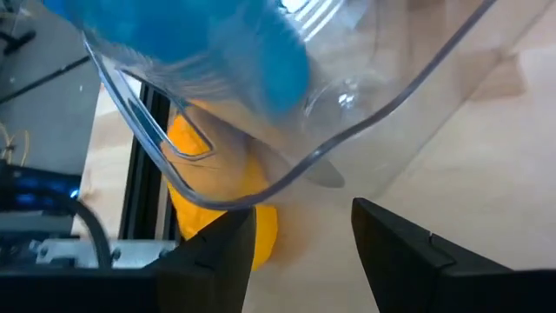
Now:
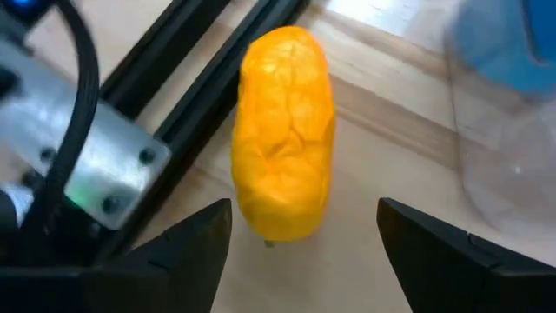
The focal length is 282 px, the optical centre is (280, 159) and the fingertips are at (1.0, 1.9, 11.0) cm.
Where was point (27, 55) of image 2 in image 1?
[76, 240]
